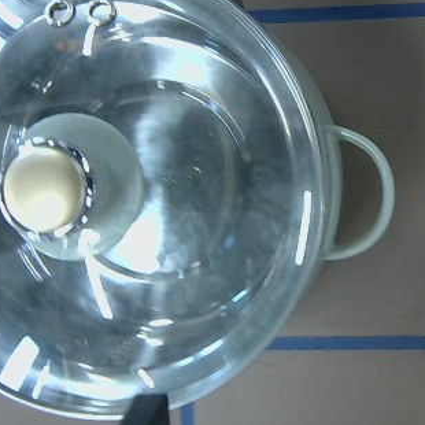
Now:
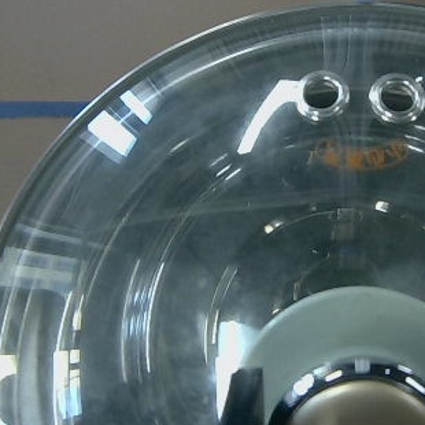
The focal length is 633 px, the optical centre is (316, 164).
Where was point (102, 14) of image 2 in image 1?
out of view
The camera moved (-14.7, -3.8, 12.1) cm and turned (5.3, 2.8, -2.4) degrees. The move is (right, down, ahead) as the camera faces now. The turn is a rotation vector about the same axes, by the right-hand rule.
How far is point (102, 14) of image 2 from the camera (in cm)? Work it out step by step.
Same point in image 1: out of view, so can't triangulate
Depth by eye ≈ 35.9 cm
